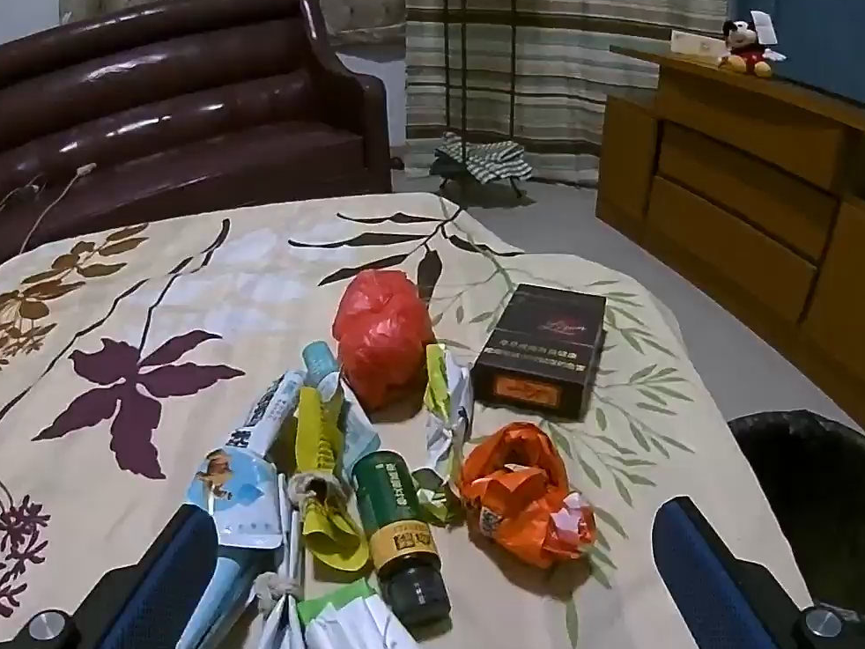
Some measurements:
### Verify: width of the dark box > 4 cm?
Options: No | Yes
Yes

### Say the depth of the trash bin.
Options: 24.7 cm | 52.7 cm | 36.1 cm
36.1 cm

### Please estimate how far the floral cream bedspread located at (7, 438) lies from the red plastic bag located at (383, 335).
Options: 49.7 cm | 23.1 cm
23.1 cm

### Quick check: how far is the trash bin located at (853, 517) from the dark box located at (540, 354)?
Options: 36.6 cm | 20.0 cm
36.6 cm

